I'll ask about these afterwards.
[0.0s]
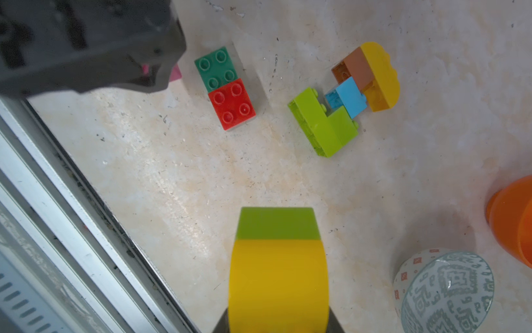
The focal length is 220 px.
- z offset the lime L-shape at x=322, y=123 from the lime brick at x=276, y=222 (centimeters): 12.3
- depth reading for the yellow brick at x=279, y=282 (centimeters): 6.9
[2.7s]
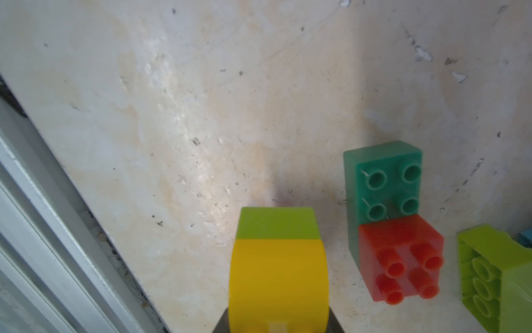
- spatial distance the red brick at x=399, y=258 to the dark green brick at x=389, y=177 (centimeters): 3.5
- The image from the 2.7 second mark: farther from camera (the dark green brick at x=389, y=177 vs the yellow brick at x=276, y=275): dark green brick
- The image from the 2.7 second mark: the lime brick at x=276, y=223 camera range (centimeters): 8.6
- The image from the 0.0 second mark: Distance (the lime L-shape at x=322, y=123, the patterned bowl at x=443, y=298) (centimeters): 26.3
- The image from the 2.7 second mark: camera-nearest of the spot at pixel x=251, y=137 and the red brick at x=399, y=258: red brick at x=399, y=258
